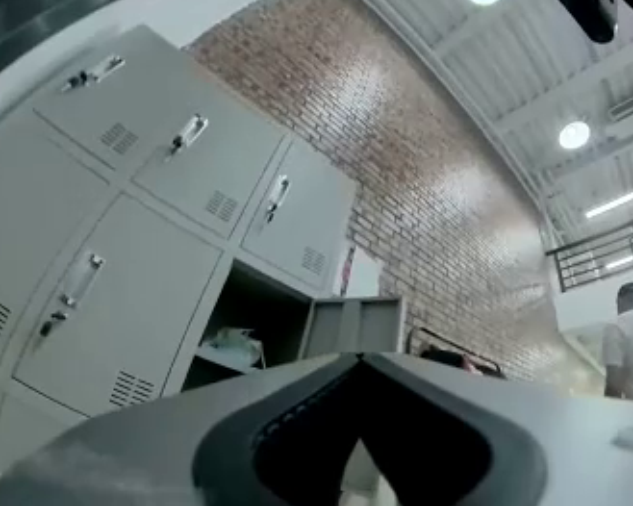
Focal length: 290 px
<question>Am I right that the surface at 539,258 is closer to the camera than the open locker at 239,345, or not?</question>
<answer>nope</answer>
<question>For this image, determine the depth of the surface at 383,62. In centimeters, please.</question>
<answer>roughly 236 centimeters</answer>
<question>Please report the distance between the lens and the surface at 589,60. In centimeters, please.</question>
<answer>roughly 244 centimeters</answer>
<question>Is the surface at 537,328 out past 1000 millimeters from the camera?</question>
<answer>yep</answer>
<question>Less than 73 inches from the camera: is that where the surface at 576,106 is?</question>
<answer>nope</answer>
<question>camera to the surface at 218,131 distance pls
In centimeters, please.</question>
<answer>roughly 73 centimeters</answer>
